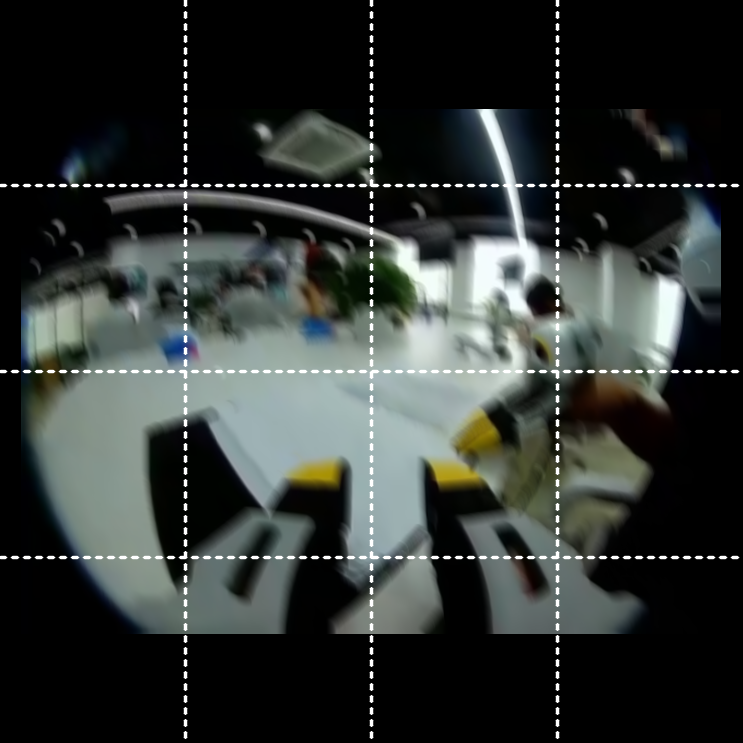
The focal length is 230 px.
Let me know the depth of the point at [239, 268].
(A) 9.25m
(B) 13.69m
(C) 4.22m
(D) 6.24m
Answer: C
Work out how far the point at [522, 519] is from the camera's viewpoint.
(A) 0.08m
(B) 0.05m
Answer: B
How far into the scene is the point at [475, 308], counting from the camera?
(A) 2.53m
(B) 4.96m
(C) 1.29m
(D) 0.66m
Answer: B
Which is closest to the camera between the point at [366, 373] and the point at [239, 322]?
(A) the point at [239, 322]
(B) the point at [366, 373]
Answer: B
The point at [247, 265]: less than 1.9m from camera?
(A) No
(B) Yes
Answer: A
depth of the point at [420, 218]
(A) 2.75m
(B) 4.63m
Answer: B
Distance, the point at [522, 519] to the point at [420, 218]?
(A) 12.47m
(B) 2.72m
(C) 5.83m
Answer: C
